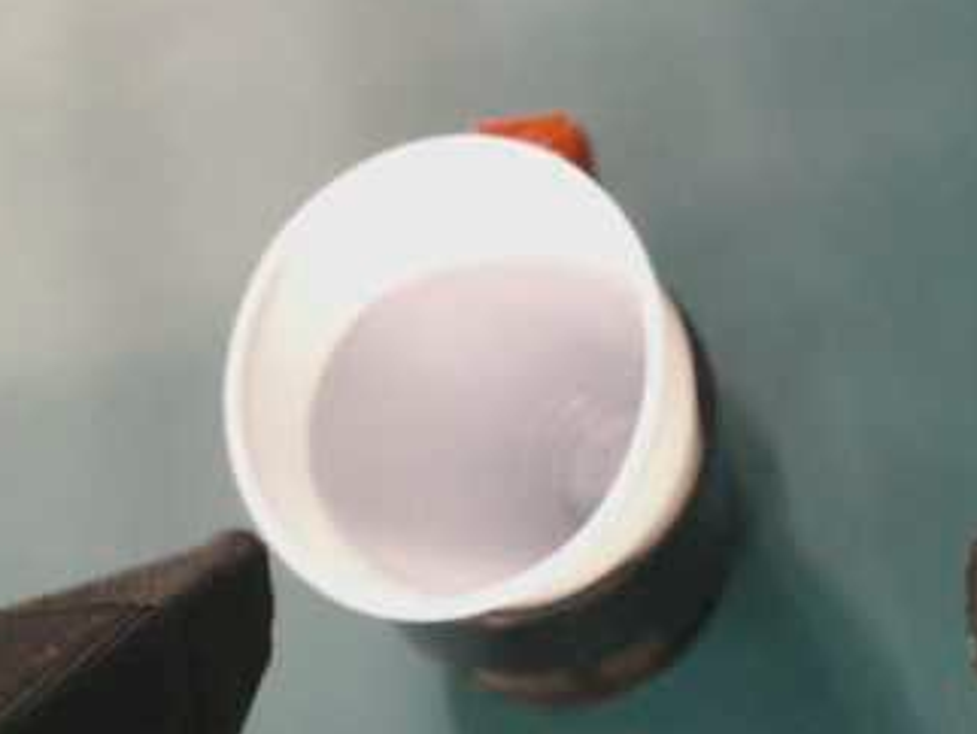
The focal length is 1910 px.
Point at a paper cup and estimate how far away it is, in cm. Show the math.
Position in the image: (462, 414)
Endpoints: (339, 177), (612, 691)
Apparent size = √((612 - 339)² + (691 - 177)²) = 582 px
Real size ≈ 10.9 cm
Distance = focal length × real size / apparent size = 1910 × 10.9 / 582 = 35.8 cm
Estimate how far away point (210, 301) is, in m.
0.411
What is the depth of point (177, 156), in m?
0.425
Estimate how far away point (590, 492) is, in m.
0.376
